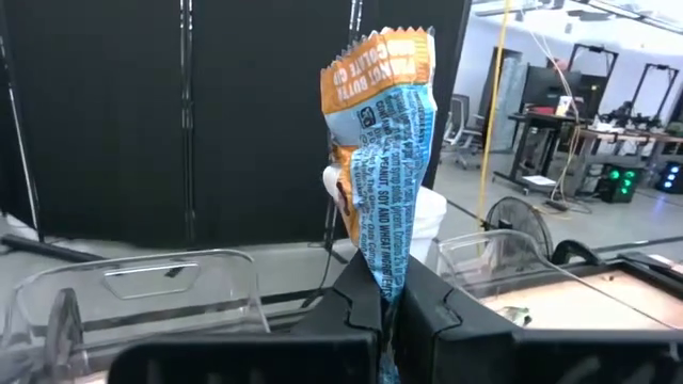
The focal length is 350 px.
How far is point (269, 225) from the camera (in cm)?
230.7
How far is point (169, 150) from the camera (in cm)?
197.2
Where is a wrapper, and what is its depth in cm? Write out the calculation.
Pixel: (376, 81)
Edge pixels: (376, 32), (385, 298)
Apparent span = √((385 - 376)² + (298 - 32)²) = 266 px
Actual span ≈ 5.9 cm
Depth = focal length · actual span / apparent span = 350 · 5.9 / 266 = 7.8 cm
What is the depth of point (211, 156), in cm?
203.1
